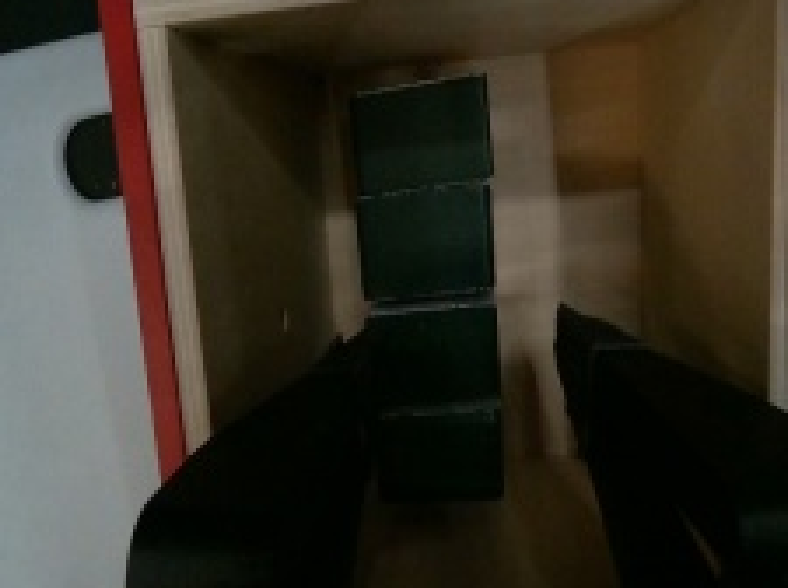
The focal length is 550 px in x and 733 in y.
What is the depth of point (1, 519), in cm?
21.2
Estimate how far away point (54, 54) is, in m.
0.195
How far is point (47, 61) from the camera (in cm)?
19.5
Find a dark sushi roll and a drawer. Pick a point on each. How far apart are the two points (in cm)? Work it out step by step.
Dark sushi roll: pixel (432, 218), depth ≈ 13.3 cm
Drawer: pixel (204, 43), depth ≈ 11.3 cm
Offset across the image ≈ 5.3 cm
Depth offset = 13.3 - 11.3 = 2.0 cm
Straight-line distance = sqrt(offset across the image^2 + depth offset^2) = sqrt(5.3^2 + 2.0^2) = 5.7 cm
